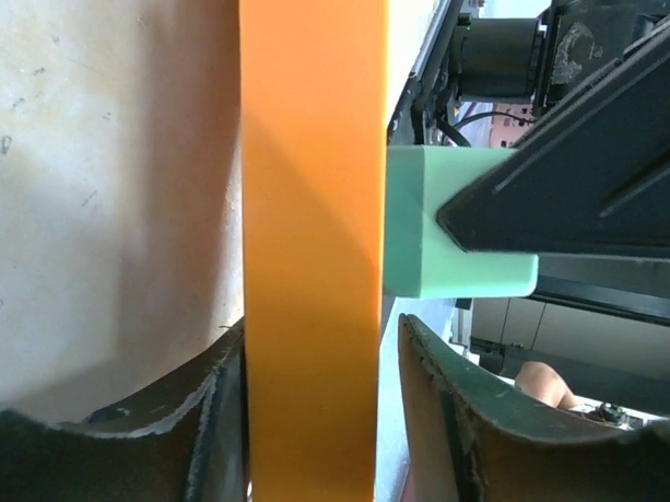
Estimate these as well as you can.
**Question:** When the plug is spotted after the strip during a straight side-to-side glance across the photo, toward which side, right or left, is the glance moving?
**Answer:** Right.

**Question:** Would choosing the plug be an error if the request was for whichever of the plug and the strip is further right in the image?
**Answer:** No.

